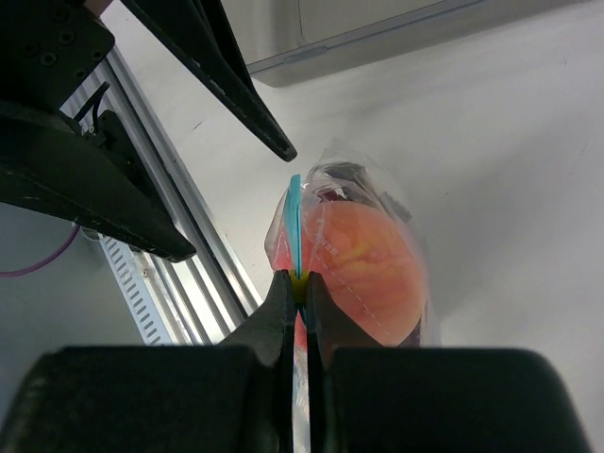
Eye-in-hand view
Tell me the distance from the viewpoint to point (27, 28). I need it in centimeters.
about 12 cm
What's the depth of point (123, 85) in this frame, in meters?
about 0.51 m
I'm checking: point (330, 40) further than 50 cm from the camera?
nope
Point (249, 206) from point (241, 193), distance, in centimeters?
about 2 cm
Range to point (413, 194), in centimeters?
about 34 cm
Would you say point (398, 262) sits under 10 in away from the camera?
yep
